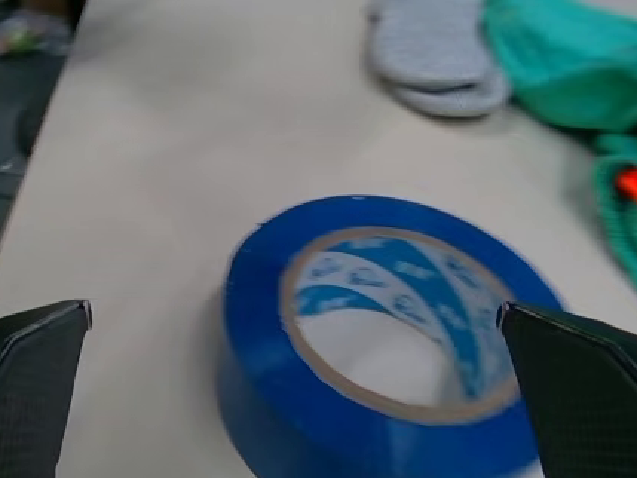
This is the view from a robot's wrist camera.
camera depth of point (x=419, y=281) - 219 mm.
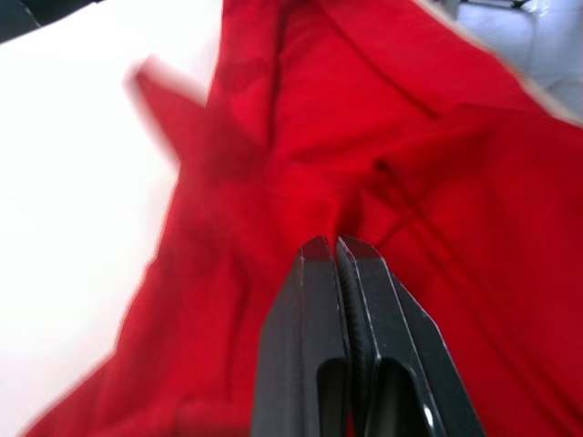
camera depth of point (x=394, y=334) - 60 mm.
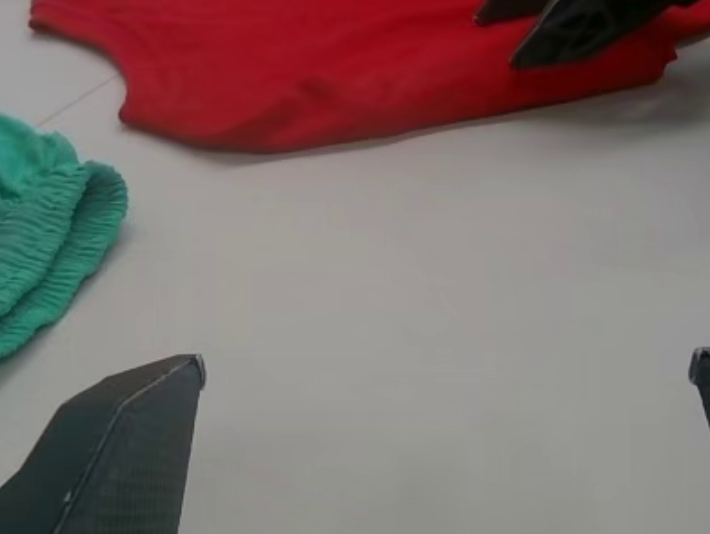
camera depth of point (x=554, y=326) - 212 mm.
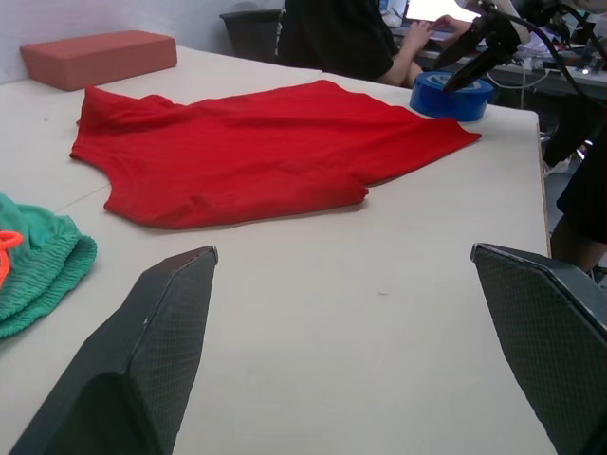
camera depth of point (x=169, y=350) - 68 mm.
